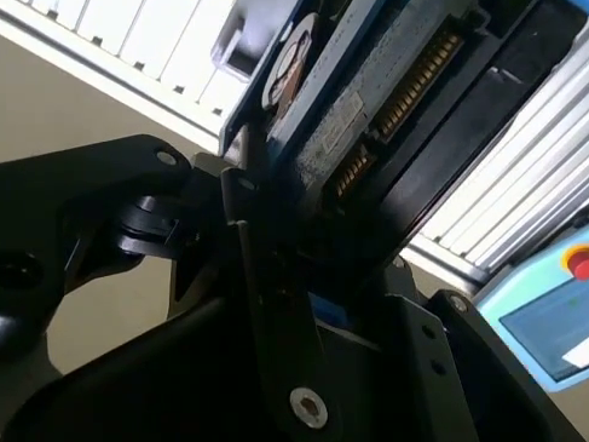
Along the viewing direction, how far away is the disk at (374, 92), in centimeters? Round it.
Around 11 centimeters.
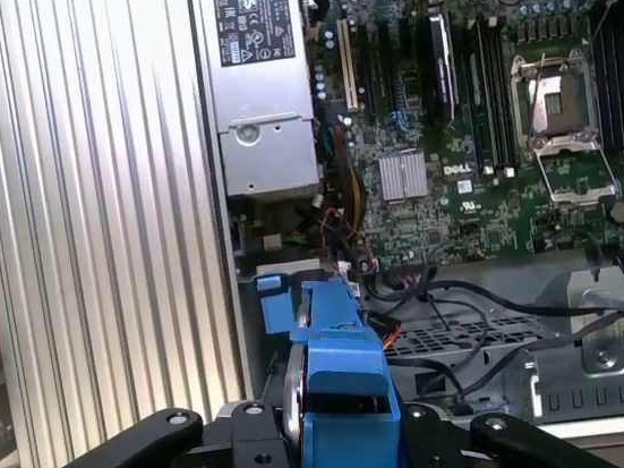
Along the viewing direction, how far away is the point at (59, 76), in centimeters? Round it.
Around 48 centimeters.
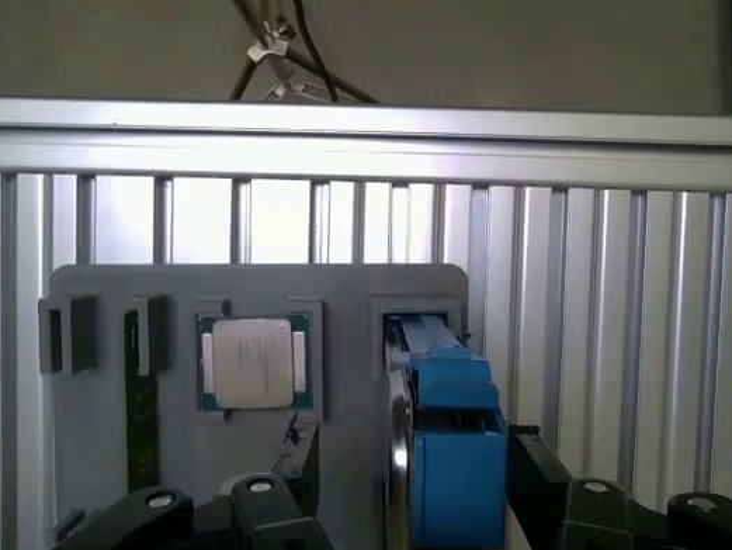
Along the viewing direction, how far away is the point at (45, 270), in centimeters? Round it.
Around 28 centimeters.
